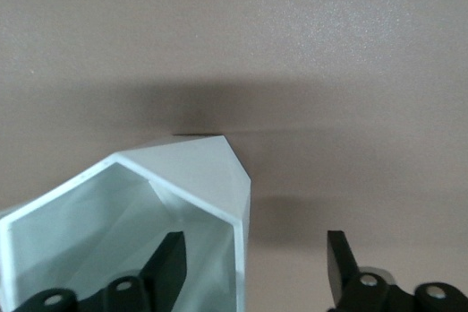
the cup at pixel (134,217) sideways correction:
left by 0.067 meters
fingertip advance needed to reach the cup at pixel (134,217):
0.023 meters
